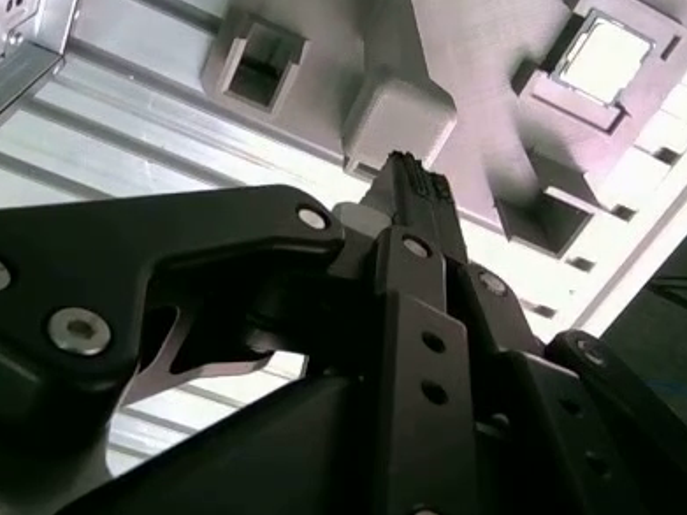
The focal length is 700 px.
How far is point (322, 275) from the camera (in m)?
0.11
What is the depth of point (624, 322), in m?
1.52
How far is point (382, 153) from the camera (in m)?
0.22
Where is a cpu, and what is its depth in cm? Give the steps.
Pixel: (601, 58)
Edge pixels: (580, 92), (623, 26)
Span in pixels = √((623 - 580)² + (92 - 26)²) = 79 px
Real span ≈ 3.5 cm
Distance from the camera = focal length · real span / span in pixels = 700 · 3.5 / 79 = 31.0 cm
